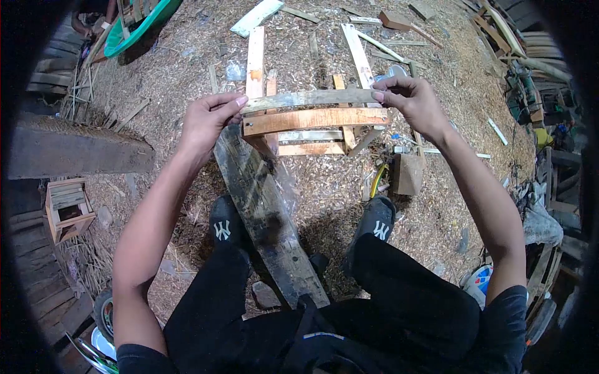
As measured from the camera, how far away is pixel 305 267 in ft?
1.67

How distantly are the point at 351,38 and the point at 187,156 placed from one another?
36.7 centimetres

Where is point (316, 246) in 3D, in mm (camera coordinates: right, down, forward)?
(41, 162, 568)

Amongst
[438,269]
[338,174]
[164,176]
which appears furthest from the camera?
[438,269]

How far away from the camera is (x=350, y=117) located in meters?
0.28

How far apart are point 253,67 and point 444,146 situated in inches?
13.47

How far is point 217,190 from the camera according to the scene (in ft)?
1.76

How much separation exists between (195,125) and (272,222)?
1.051 ft

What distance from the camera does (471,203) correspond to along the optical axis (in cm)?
21.8

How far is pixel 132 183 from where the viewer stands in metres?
0.49

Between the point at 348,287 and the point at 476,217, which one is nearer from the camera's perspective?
the point at 476,217

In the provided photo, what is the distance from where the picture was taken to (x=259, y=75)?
0.28 m

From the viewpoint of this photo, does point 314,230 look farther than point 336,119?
Yes

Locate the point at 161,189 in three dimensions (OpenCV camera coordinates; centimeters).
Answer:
(-19.0, -0.5, 20.7)

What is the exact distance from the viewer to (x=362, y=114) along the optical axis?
0.28 m

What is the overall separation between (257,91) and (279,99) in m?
0.04

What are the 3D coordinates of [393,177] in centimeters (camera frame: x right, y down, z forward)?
(27.0, -4.5, 52.4)

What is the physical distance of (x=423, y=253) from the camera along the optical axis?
59.0 centimetres

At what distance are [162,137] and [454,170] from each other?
2.335ft

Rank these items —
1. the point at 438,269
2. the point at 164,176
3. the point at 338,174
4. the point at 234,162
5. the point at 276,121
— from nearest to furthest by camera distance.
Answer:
the point at 164,176, the point at 276,121, the point at 234,162, the point at 338,174, the point at 438,269

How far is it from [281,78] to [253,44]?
240 mm

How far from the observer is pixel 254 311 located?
1.952 ft

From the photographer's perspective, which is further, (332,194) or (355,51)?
(332,194)
